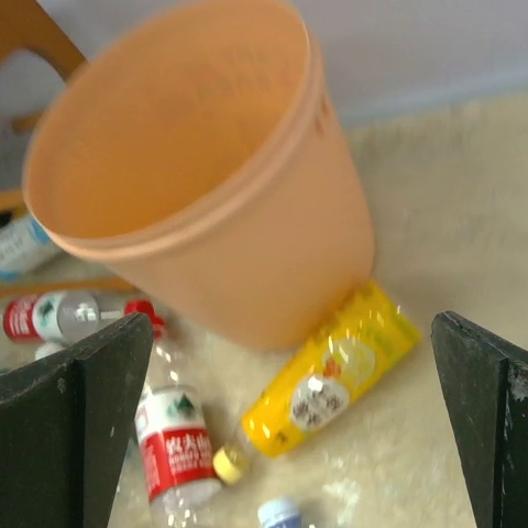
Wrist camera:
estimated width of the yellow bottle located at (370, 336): 2.3 inches
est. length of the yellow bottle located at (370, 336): 8.4 inches
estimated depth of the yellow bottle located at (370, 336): 15.2 inches
